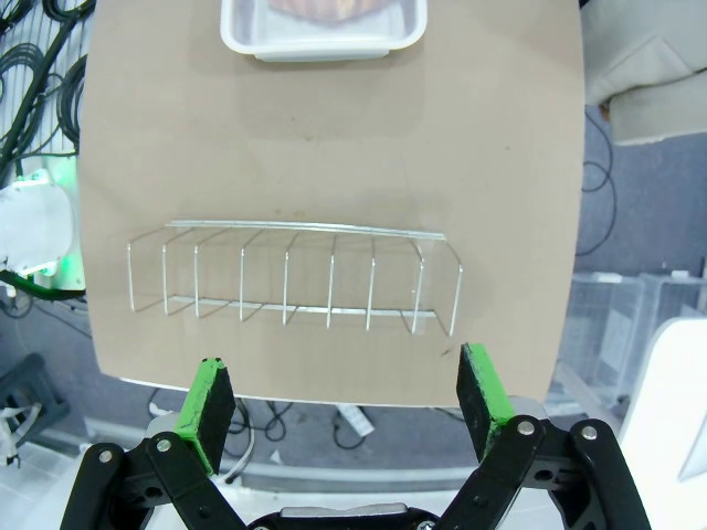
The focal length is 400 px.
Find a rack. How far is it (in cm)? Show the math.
Pixel: (333, 271)
Opposite edges: (291, 321), (297, 222)
Apparent size = √((297 - 291)² + (321 - 222)²) = 99 px
Physical size ≈ 10.8 cm
Depth = focal length · physical size / apparent size = 400 · 10.8 / 99 = 43.6 cm
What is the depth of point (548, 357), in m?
0.435
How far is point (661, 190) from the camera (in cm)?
121.7
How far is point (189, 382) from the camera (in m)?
0.458
